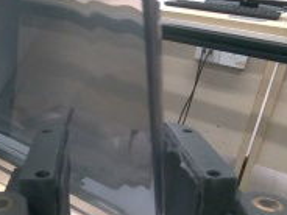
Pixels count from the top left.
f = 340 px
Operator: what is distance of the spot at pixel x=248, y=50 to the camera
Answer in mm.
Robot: 872 mm
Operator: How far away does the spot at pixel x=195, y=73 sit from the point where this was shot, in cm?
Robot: 128.2 cm
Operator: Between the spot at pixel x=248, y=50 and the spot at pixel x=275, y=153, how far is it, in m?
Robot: 0.567 m
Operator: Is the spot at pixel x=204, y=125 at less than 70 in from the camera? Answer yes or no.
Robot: yes
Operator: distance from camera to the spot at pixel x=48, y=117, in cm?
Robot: 11.4 cm
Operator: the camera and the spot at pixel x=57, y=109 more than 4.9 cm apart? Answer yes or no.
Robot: yes
